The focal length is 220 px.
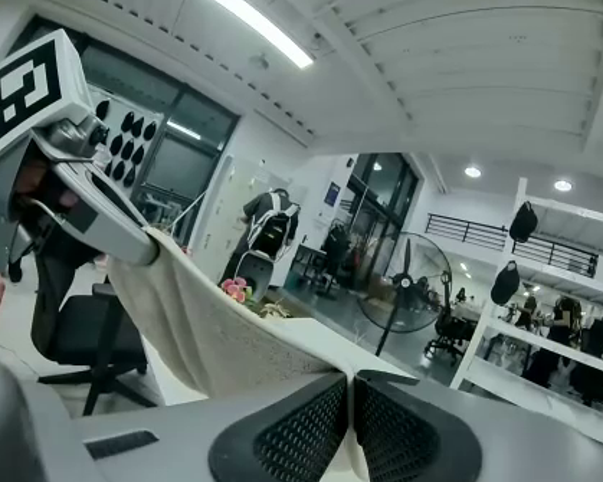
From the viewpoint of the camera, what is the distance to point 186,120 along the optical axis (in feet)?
9.686

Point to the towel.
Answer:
(215,324)

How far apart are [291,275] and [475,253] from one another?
599.5 cm

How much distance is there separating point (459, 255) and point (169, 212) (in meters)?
7.674

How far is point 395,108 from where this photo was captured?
6.759 feet

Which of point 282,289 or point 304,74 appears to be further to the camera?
point 282,289

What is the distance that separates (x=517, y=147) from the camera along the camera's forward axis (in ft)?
4.533

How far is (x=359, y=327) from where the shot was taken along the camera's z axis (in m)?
2.597

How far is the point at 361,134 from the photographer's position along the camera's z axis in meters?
2.934

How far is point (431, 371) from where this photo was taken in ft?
5.452

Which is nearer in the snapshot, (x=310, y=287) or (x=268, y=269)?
(x=268, y=269)

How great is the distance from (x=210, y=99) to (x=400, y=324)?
3.864 meters

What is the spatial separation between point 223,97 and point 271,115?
29.48 inches

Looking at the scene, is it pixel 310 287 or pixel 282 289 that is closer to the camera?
pixel 282 289

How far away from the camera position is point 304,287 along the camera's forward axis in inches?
160.99

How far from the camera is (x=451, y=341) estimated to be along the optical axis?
2.195 m

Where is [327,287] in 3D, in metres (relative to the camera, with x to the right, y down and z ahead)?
(0.522, 0.958, 4.438)

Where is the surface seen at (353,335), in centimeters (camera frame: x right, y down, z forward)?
(55.6, 107.1, 225.0)
